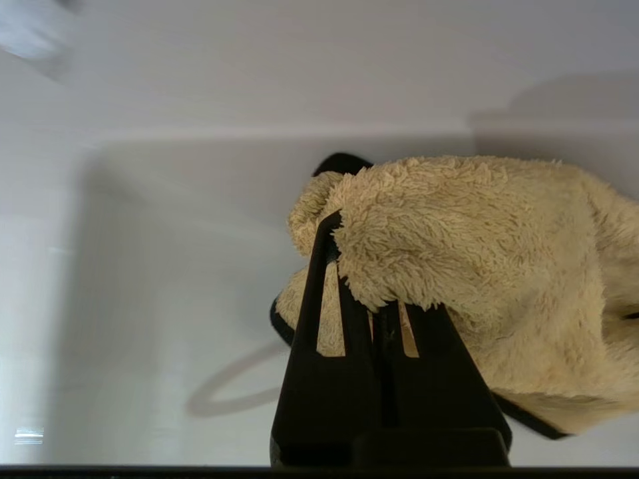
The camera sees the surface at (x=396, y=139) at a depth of 0.171 metres.
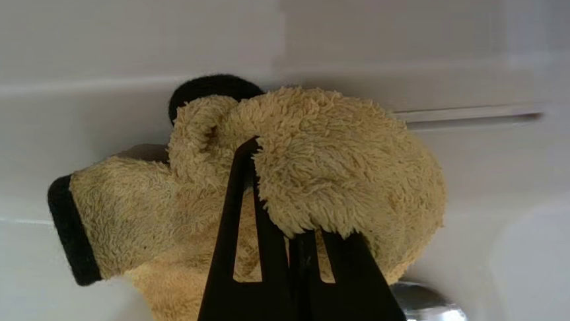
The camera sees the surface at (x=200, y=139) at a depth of 0.156 metres.
